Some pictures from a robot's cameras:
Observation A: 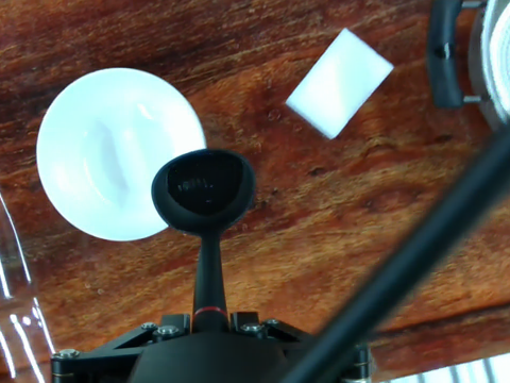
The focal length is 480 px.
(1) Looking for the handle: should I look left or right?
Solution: right
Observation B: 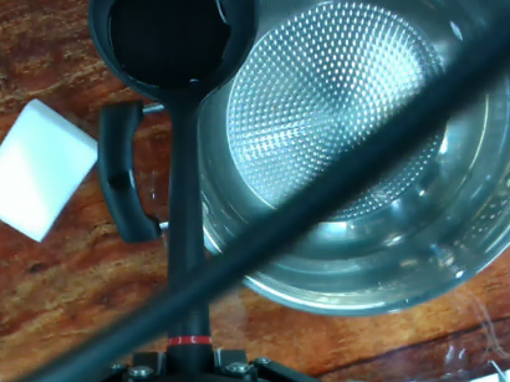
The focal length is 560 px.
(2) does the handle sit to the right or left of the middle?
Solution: left
